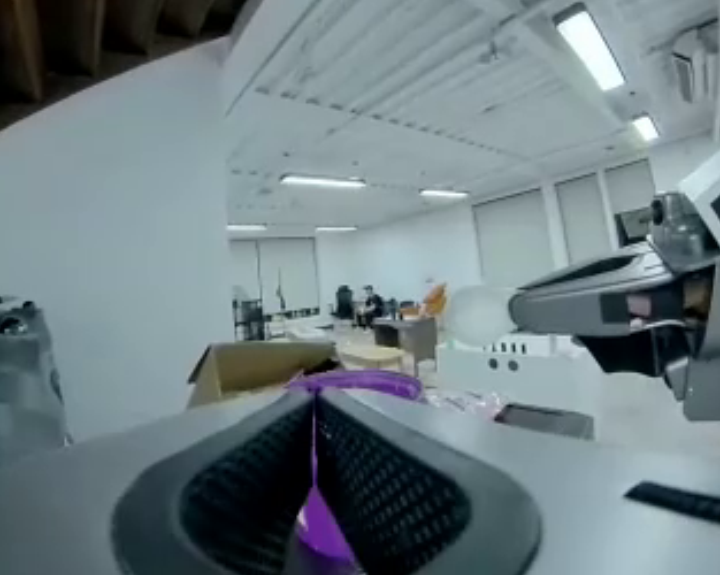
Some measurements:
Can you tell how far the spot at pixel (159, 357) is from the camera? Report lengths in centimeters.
The depth is 147.5 centimeters.
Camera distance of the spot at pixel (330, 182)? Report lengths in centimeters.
The spot at pixel (330, 182) sits about 380.5 centimeters away.
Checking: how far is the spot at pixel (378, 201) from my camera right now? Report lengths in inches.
Looks like 171.5 inches.
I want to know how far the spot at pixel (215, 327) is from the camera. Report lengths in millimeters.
1700 millimeters or so.
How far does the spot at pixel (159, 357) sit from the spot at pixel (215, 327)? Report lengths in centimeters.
approx 31.9 centimeters
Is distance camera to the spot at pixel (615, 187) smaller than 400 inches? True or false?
true
